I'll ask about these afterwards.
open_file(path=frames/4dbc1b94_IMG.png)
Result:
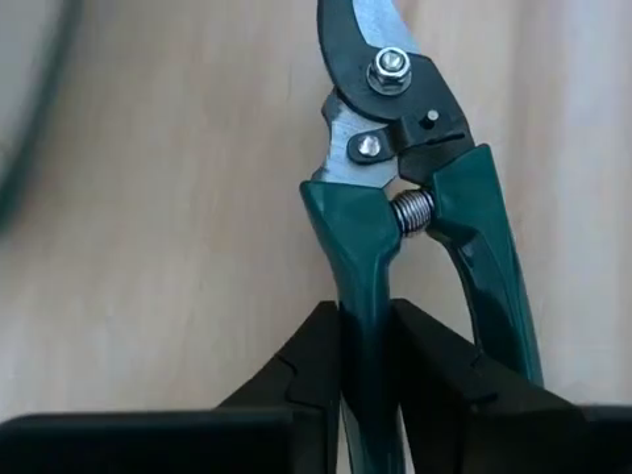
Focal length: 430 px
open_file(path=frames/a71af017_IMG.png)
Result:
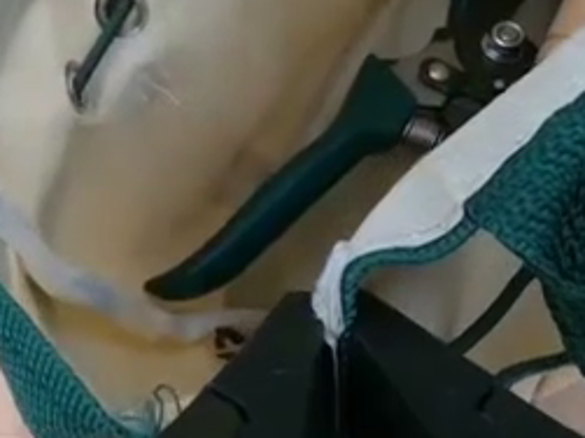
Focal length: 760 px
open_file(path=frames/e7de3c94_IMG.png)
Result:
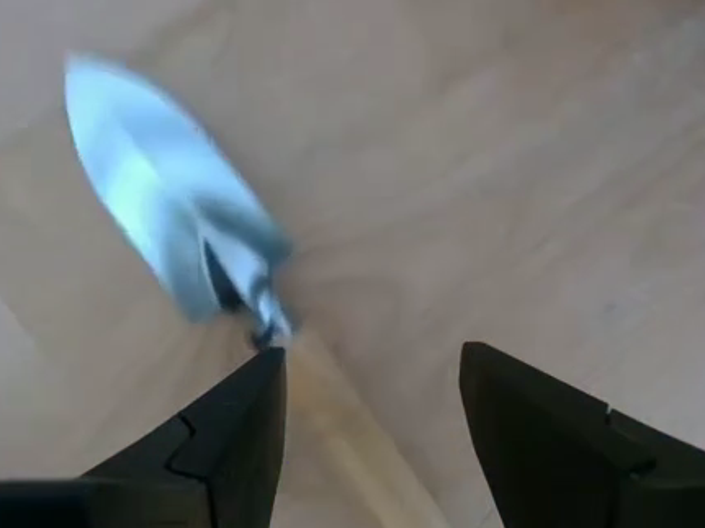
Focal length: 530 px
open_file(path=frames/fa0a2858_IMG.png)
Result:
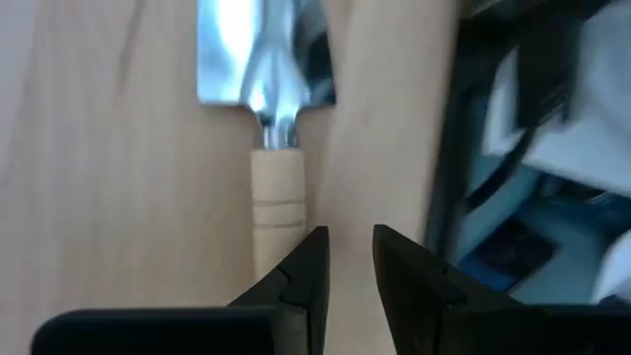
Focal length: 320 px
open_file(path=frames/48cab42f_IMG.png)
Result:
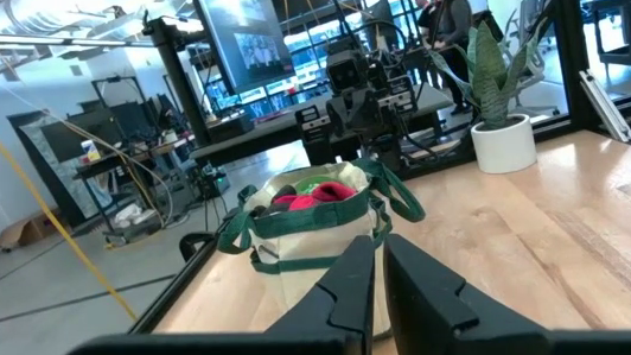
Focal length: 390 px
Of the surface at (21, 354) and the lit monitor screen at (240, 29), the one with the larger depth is the surface at (21, 354).
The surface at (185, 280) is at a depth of 63.4 centimeters.
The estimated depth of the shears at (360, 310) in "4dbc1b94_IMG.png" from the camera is 9.2 centimeters.
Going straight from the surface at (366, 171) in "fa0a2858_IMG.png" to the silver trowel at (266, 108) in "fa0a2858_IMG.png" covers 4.3 centimeters.
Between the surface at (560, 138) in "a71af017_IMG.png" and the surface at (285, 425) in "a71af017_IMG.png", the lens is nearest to the surface at (285, 425) in "a71af017_IMG.png".
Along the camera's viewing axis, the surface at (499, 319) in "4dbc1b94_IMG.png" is 9.7 centimeters out.
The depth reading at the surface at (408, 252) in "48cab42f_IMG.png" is 9.0 centimeters.
